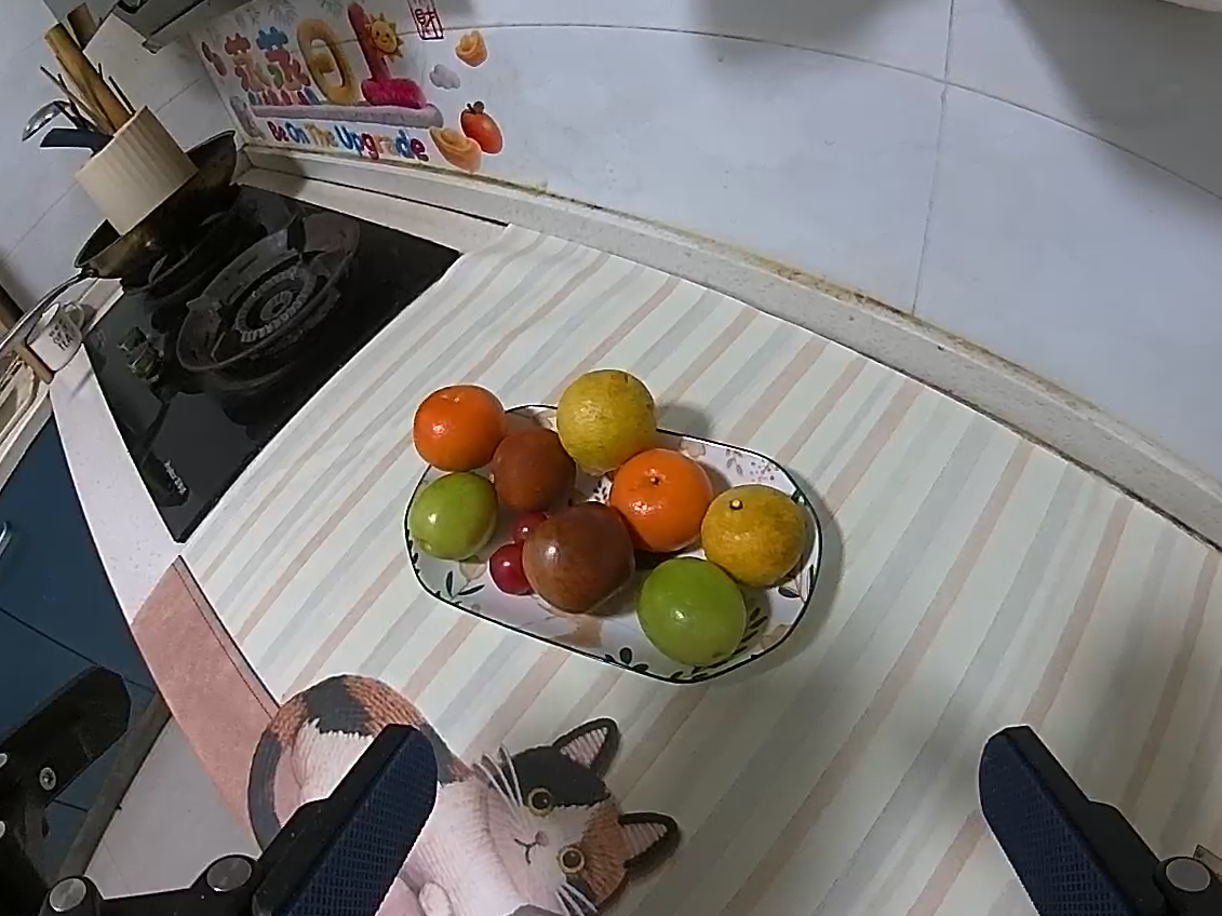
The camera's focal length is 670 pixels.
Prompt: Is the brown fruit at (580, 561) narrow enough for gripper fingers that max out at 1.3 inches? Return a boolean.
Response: False

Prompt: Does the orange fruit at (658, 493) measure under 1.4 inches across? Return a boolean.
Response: False

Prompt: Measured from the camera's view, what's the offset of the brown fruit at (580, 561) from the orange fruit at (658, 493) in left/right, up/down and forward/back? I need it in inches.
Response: 1.6 inches to the left, 1.5 inches down and 1.0 inches back

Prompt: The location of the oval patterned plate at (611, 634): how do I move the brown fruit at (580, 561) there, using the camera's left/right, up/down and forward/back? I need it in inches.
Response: 0.5 inches to the right, 1.7 inches down and 1.2 inches forward

